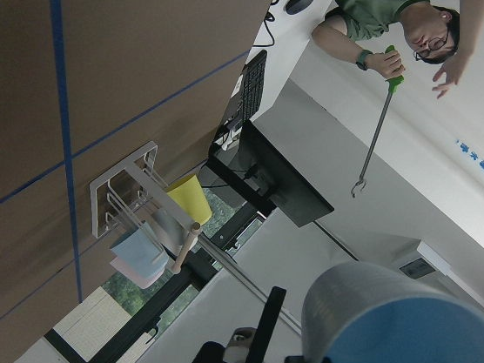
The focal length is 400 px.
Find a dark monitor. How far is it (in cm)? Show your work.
Position in the image: (279, 182)
Edges: (240, 143), (314, 219)
Span in the image = sqrt((314 - 240)^2 + (219 - 143)^2) = 106 px
Actual span ≈ 30.7 cm
Distance = focal length * actual span / span in the image = 400 * 30.7 / 106 = 115.8 cm
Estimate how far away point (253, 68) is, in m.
1.170
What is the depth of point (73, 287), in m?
0.980
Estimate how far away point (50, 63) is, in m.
0.381
